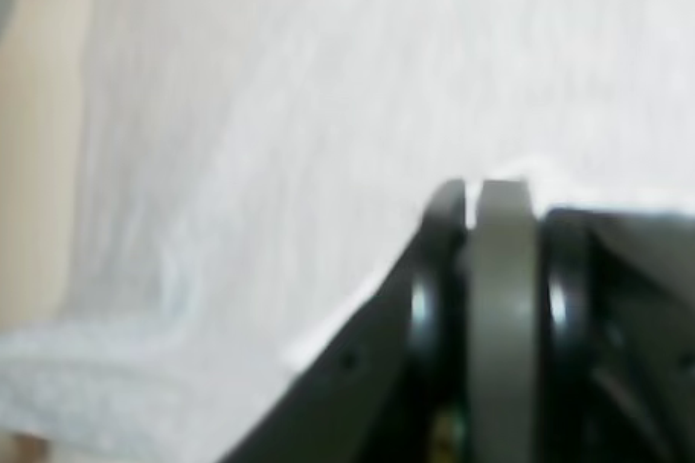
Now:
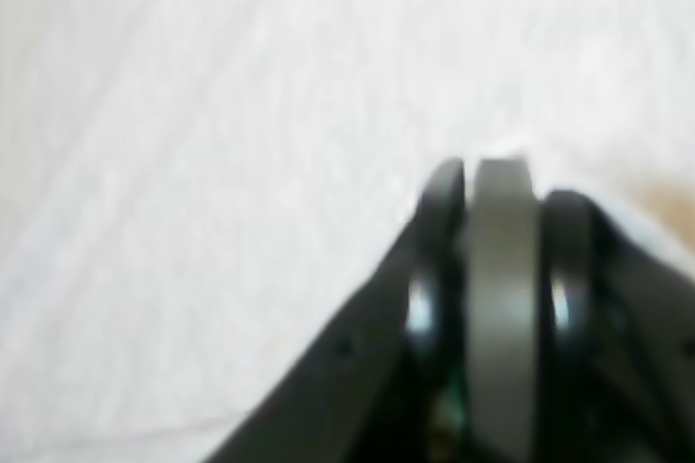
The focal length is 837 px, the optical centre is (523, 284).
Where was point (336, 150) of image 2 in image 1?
out of view
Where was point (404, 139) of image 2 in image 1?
out of view
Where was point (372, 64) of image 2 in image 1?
out of view
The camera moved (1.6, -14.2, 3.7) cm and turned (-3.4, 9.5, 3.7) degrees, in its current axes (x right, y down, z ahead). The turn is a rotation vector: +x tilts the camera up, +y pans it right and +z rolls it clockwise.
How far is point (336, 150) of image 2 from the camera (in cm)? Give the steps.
Same point in image 1: out of view, so can't triangulate
Estimated depth: about 23.8 cm
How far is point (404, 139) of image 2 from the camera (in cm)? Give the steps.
Same point in image 1: out of view, so can't triangulate
Estimated depth: about 22.5 cm
